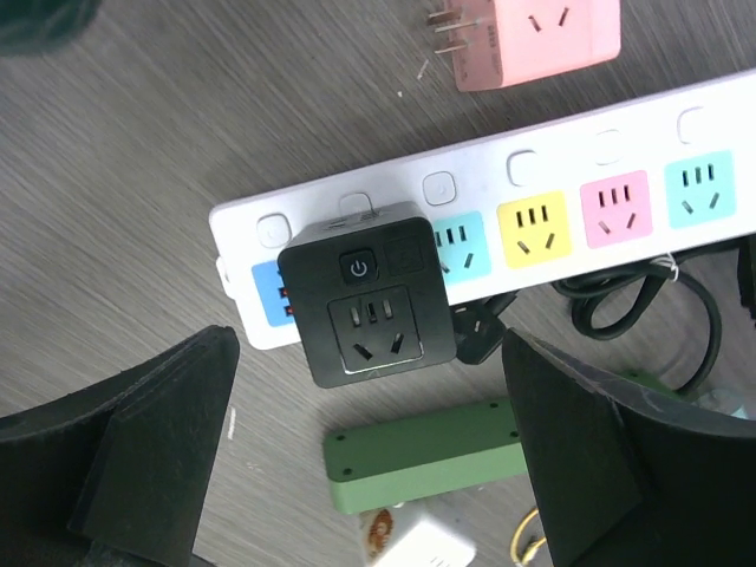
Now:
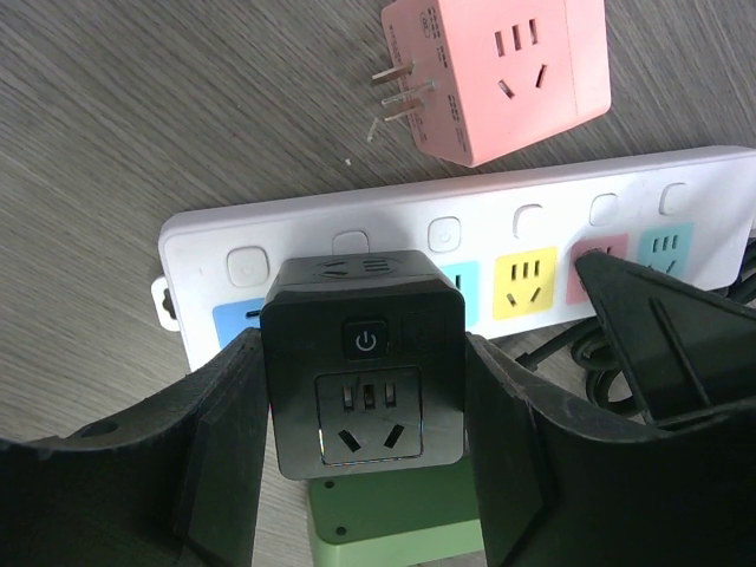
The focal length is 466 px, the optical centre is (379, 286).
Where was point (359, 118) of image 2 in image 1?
[413, 58]
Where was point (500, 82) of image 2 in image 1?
[530, 17]
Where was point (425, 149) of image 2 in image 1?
[463, 87]
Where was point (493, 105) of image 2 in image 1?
[523, 35]
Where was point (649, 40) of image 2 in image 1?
[664, 24]
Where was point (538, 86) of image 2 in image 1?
[560, 25]
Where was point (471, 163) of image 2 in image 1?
[501, 84]
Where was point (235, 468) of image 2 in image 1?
on the gripper
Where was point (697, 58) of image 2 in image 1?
[707, 45]
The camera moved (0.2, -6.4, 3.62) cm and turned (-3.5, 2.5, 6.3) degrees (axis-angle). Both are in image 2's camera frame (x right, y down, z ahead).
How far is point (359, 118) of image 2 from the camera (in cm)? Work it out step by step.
Same point in image 1: (413, 58)
Lens distortion: small
Corrected for the turn = (413, 58) rotated by (3.5, -2.5, -6.3) degrees = (366, 21)
Parallax in y = 21 - 118 = -97 px
Pixels from centre = 21 - 286 = -265 px
Depth = (focal length * move down - pixels from centre * move ahead) / parallax = (466 * (-6.4) - (-265) * 3.62) / (-97) = (-2982.4 - (-959.3)) / (-97) = -2023.1 / (-97) = 20.9 cm
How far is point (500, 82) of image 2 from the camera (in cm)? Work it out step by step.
Same point in image 1: (530, 17)
Lens distortion: small
Corrected for the turn = (530, 17) rotated by (3.5, -2.5, -6.3) degrees = (481, -33)
Parallax in y = -33 - 82 = -115 px
Pixels from centre = -33 - 286 = -319 px
Depth = (focal length * move down - pixels from centre * move ahead) / parallax = (466 * (-6.4) - (-319) * 3.62) / (-115) = (-2982.4 - (-1154.78)) / (-115) = -1827.62 / (-115) = 15.9 cm
